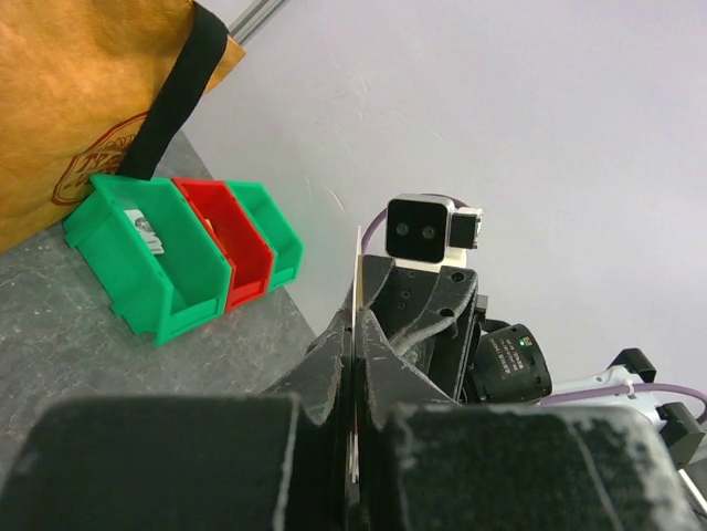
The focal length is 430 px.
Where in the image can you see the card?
(359, 278)

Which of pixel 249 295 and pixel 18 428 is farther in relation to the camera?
pixel 249 295

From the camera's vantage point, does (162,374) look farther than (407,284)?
Yes

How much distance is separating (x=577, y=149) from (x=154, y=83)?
59.7 cm

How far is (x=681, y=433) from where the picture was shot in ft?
1.259

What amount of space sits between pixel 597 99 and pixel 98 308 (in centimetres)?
72.9

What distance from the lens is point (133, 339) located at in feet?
1.509

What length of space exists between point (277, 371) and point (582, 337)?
0.491 meters

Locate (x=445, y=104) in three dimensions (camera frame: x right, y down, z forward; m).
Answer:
(0.142, -0.268, 0.715)

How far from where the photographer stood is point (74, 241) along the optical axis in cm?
45.5

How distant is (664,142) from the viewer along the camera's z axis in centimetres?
63.6

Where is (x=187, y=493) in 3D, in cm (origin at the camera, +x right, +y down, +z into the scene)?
(-1.2, 1.5, 2.9)

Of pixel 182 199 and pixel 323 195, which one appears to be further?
pixel 323 195

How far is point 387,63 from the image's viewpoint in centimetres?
73.4

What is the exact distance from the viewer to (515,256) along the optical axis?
0.714m

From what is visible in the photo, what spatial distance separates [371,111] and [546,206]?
333mm

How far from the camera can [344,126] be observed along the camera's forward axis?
766 mm

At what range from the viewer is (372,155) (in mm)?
758
